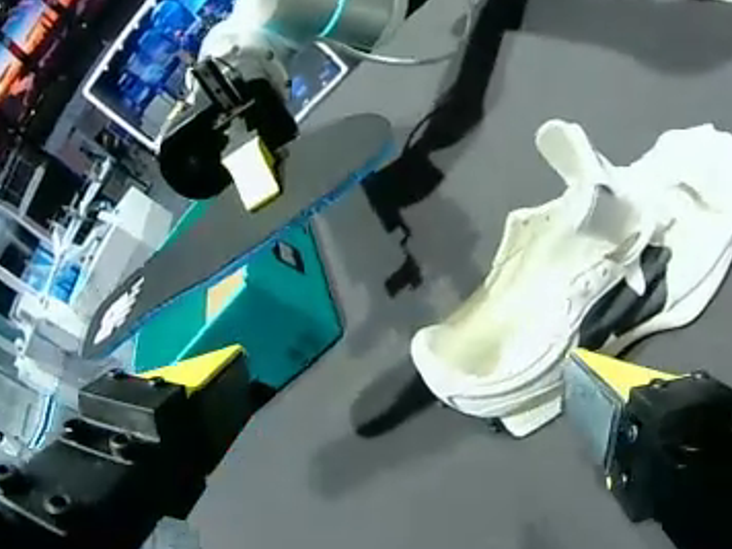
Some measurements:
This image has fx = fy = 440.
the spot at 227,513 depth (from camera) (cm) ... 51.0
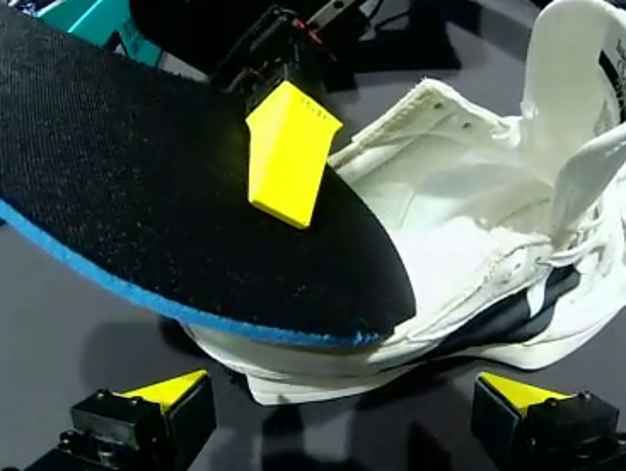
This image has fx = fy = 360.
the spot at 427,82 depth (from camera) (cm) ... 11.6
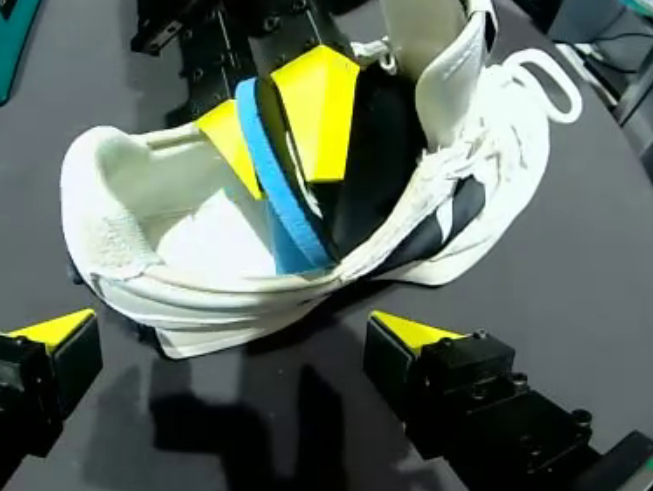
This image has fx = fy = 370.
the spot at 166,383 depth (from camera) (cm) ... 17.3
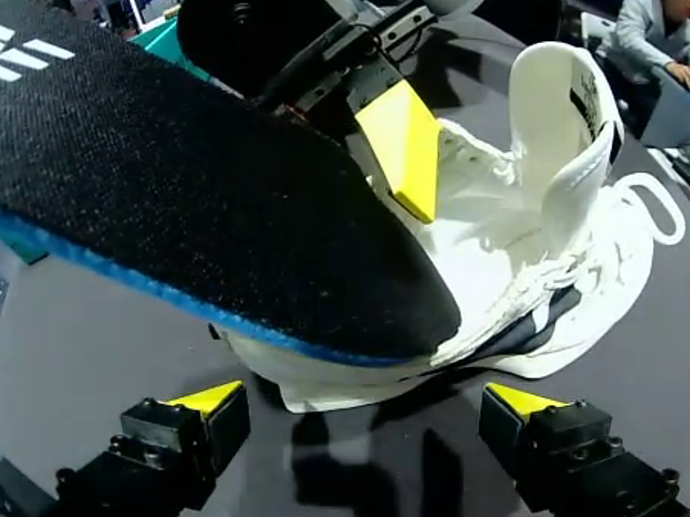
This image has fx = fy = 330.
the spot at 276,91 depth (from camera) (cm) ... 14.0
